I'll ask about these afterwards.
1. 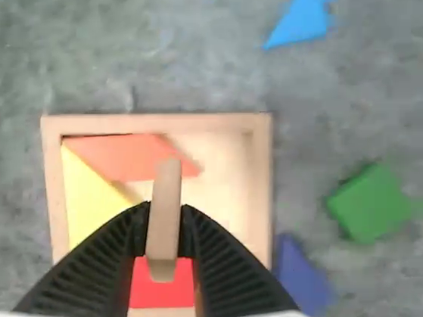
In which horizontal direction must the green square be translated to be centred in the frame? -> left
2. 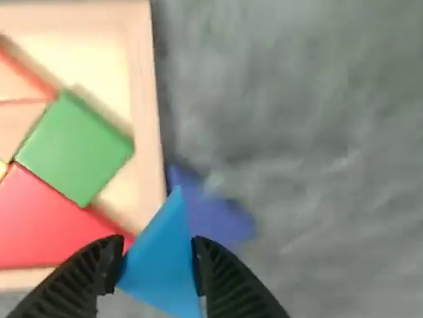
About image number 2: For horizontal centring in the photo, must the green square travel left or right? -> right
